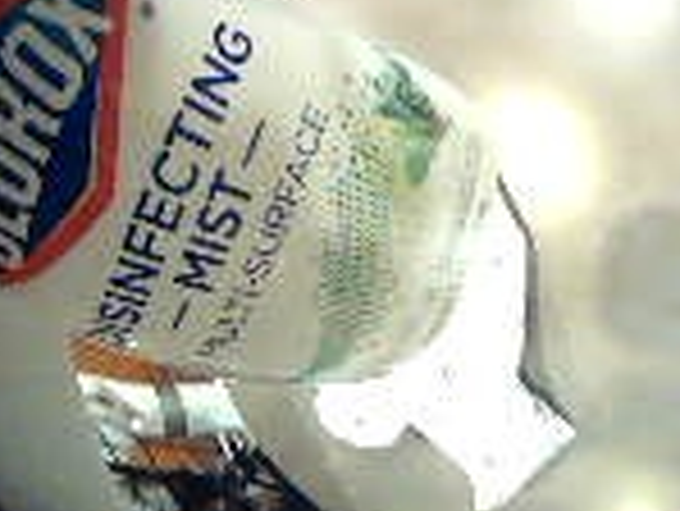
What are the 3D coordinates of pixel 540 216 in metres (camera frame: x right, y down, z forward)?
(0.157, -0.019, 0.254)

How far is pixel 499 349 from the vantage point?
26.0cm

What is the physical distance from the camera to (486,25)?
268 mm

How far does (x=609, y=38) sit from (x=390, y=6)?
11.53 inches

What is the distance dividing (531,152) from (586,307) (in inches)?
5.27

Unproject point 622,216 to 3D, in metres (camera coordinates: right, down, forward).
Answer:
(0.200, -0.006, 0.207)

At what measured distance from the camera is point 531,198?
25.8 centimetres

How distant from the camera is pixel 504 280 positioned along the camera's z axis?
263mm

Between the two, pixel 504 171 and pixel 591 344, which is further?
pixel 504 171

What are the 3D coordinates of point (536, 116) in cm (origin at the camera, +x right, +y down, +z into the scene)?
(16.5, -10.5, 24.5)

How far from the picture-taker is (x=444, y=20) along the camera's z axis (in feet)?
0.999

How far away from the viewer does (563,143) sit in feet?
0.760

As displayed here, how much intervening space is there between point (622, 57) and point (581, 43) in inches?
1.58

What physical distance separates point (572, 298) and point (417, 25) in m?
0.334

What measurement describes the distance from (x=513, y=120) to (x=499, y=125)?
0.014 metres

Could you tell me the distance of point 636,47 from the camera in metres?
0.170

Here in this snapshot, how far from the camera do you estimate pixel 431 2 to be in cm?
31.5

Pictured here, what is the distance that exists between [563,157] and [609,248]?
8.2 centimetres

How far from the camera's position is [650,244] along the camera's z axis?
19.6 cm
